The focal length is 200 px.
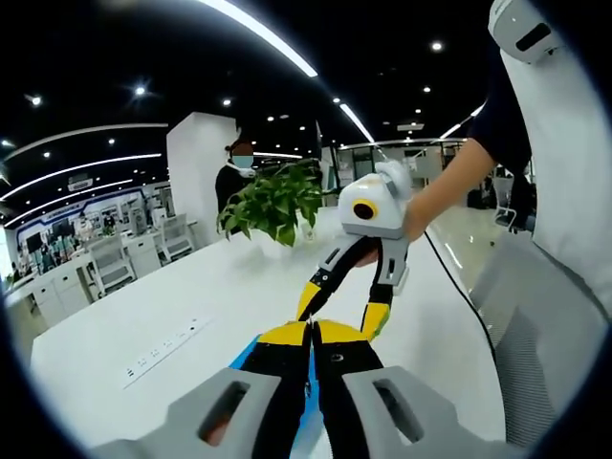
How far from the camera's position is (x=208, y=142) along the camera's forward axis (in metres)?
2.769

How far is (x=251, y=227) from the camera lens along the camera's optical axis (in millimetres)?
703

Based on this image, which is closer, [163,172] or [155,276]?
[155,276]

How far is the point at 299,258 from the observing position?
2.383 feet

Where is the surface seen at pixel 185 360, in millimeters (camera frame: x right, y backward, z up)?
(-234, -266, -246)

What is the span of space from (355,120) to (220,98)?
3.121m

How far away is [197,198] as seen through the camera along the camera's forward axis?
8.802 feet

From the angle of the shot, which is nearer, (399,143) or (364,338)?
(364,338)

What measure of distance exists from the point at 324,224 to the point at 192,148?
8.704 ft

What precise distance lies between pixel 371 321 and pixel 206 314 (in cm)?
42.4

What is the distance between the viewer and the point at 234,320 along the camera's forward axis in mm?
398

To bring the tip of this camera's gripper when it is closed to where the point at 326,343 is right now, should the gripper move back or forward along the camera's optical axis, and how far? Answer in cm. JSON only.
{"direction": "back", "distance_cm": 3.5}

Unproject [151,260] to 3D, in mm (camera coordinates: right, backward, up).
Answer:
(-1957, -1904, -376)

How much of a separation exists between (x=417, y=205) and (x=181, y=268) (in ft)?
3.018

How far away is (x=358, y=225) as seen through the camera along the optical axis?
23.0 cm

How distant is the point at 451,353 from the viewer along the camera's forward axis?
0.214 metres

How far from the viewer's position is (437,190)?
9.95 inches

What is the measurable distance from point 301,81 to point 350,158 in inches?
111.92

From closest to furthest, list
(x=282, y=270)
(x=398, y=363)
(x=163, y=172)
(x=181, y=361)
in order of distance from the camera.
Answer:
1. (x=398, y=363)
2. (x=181, y=361)
3. (x=282, y=270)
4. (x=163, y=172)

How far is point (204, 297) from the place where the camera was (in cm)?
50.6

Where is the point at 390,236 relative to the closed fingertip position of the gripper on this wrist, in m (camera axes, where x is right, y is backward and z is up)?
(0.088, -0.102, 0.051)

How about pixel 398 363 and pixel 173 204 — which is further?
pixel 173 204

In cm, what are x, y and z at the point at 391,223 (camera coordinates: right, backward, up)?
(8.7, -20.4, 0.7)

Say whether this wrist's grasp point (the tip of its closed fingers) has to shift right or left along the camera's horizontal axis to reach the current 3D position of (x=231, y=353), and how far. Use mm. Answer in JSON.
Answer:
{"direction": "left", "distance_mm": 147}

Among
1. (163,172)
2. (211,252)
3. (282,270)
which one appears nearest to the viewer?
(282,270)

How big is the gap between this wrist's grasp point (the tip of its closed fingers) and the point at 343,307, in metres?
0.321

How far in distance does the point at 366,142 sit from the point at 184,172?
4683mm
